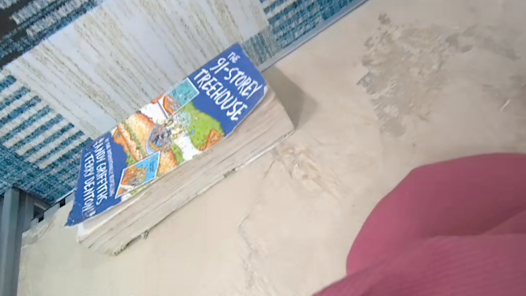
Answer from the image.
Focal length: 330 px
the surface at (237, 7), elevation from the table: 2.7 centimeters.
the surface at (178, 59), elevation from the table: 1.6 centimeters.
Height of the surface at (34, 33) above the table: 10.9 centimeters.
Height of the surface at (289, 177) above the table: 0.0 centimeters.
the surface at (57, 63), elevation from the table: 8.0 centimeters.
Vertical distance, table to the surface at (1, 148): 4.3 centimeters.
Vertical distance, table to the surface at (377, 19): 0.0 centimeters.
